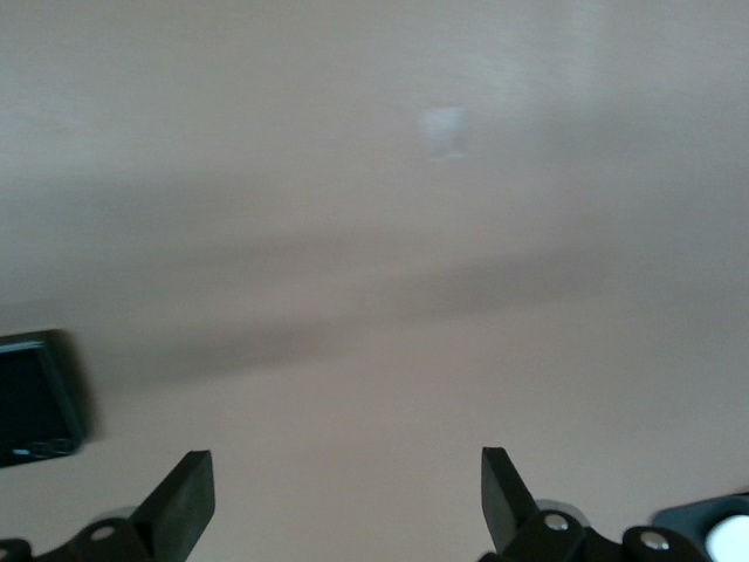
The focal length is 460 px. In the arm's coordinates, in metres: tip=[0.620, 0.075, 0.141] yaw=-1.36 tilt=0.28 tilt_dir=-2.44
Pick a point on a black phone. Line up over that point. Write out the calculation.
Black phone: pixel (38, 397)
Spot straight below the gripper: (331, 307)
Offset right in the picture ≈ -0.186 m
Offset up in the picture ≈ -0.040 m
Picture right, in the arm's axes = (cos(yaw), sin(yaw)) = (cos(-1.36), sin(-1.36)) = (0.209, -0.978)
Picture up, in the arm's axes = (-sin(yaw), cos(yaw)) = (0.978, 0.209)
Move = offset right * picture right + offset up * picture up = -0.186 * (0.209, -0.978) + (-0.040) * (0.978, 0.209) = (-0.078, 0.174) m
Target = tip + move = (0.620, 0.075) + (-0.078, 0.174) = (0.542, 0.249) m
Length of the move = sqrt((-0.078)^2 + 0.174^2) = 0.191 m
Lined up already (within 0.02 m)? 0.191 >= 0.02, so no
